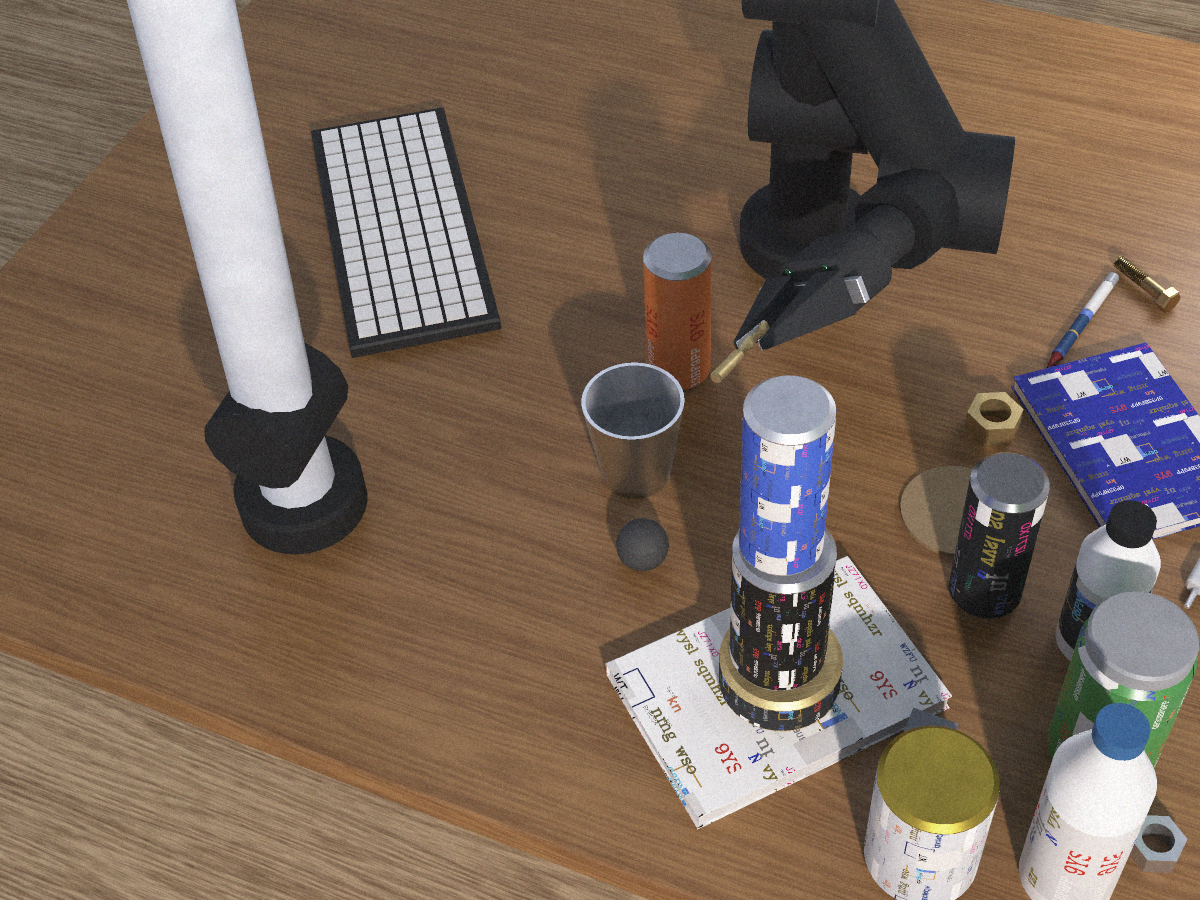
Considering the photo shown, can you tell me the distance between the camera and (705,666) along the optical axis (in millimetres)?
1168

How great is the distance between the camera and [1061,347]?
135.9 cm

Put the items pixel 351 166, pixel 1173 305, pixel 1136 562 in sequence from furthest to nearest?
pixel 351 166
pixel 1173 305
pixel 1136 562

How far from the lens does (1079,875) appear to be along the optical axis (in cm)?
100.8

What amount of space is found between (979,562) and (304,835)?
107.6 cm

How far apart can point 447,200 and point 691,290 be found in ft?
1.09

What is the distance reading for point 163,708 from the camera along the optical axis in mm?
1208

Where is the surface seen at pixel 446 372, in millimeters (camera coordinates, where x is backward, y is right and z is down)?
(-1387, -129, -65)

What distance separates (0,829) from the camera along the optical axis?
77.68 inches

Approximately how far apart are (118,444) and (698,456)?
0.48 metres

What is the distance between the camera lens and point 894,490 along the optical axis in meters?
1.28

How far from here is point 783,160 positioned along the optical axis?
4.471 ft

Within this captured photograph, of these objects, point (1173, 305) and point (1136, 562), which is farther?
point (1173, 305)

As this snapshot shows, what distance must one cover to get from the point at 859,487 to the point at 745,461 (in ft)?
1.14

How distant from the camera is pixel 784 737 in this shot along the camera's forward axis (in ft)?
3.70

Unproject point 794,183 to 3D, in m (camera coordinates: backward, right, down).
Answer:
(-1.372, 0.162, -0.222)

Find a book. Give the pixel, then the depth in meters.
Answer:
[746, 754], 1.122 meters

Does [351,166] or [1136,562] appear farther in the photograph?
[351,166]

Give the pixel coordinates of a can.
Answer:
(930,814)
